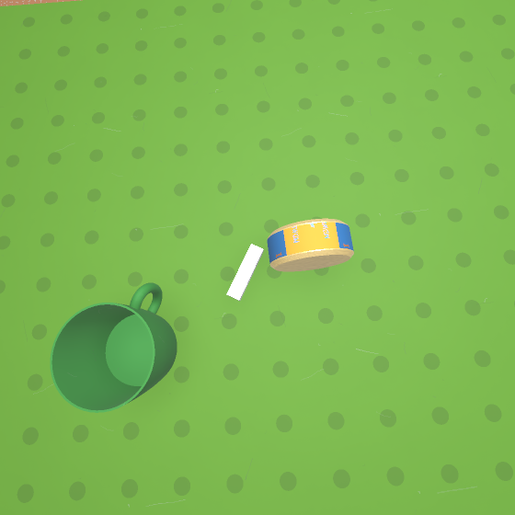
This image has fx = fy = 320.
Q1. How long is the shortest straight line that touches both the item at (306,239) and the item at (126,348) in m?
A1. 0.11 m

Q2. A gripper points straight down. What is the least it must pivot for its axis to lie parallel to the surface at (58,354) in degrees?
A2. 1°

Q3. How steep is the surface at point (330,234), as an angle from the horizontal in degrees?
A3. 20°

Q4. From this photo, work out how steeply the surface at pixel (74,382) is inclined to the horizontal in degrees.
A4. 89°

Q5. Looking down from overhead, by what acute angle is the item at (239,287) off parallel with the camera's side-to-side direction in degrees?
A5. 65°

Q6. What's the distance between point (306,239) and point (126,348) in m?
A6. 0.23 m

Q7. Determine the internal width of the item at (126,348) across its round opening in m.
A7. 0.09 m

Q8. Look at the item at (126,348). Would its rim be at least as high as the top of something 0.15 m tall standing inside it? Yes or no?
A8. no

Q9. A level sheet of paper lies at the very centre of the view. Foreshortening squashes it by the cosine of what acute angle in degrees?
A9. 12°

